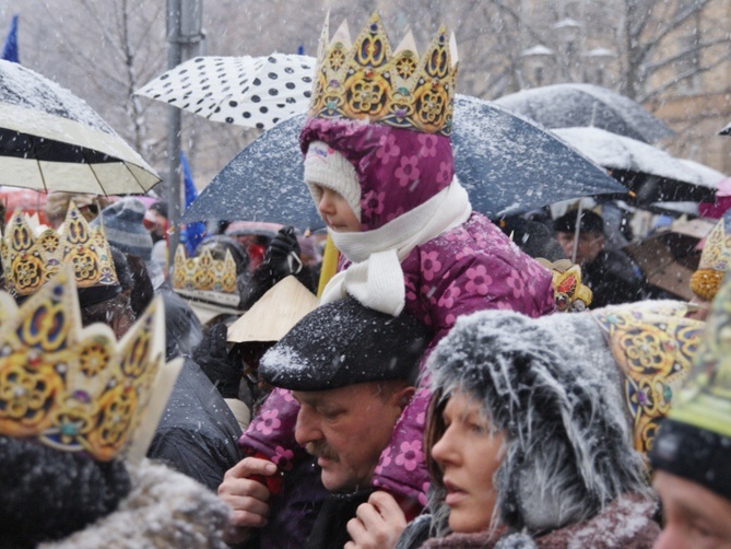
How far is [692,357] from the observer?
8.15 feet

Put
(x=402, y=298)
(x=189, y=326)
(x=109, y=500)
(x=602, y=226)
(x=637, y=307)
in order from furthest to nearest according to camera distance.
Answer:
(x=602, y=226)
(x=189, y=326)
(x=402, y=298)
(x=637, y=307)
(x=109, y=500)

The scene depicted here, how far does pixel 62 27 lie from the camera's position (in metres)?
15.5

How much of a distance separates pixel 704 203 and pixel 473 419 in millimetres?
8710

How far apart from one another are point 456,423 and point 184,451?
1610mm

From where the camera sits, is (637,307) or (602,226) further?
(602,226)

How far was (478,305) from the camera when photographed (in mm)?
3137

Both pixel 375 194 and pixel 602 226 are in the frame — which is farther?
pixel 602 226

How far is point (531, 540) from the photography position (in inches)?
92.4

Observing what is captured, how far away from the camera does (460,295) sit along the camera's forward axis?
3.21 meters

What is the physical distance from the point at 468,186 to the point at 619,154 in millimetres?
4861

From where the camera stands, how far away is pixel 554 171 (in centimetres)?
465

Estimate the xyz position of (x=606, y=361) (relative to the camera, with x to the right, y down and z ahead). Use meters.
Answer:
(0.55, 0.20, 2.47)

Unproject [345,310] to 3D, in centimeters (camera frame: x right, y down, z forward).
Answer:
(-6, 11, 341)

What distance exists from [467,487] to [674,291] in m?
6.34

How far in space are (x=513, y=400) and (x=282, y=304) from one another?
2.91 metres

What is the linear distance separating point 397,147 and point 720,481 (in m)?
2.06

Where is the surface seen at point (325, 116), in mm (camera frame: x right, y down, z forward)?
(-137, -534, 3658)

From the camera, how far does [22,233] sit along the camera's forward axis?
4.74 meters

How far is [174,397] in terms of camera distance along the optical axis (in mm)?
4187

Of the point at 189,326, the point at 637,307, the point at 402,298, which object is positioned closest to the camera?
the point at 637,307

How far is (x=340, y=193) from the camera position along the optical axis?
11.5 feet

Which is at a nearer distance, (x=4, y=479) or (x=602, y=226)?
(x=4, y=479)
